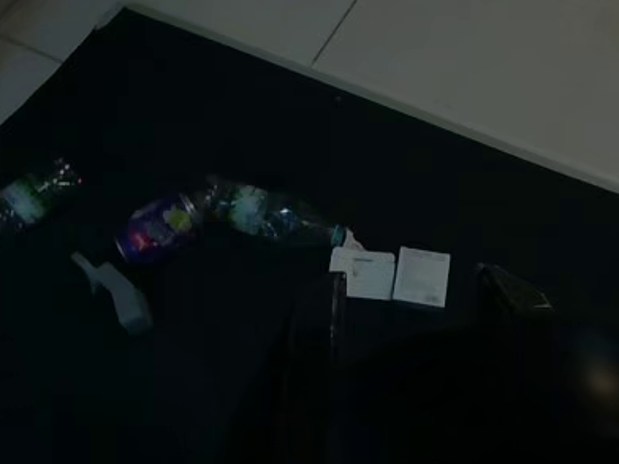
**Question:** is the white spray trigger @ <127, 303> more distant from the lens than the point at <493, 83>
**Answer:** nope

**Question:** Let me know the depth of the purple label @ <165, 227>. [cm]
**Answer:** I'd say 80.8 cm.

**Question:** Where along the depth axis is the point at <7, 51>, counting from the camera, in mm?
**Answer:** Depth: 1032 mm.

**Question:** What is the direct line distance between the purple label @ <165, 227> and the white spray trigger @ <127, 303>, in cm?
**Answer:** Around 10.1 cm, point to point.

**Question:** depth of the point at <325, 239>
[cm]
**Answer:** It's roughly 81.4 cm from the lens.

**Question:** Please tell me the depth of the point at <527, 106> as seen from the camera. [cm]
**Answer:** Somewhere near 90.8 cm.

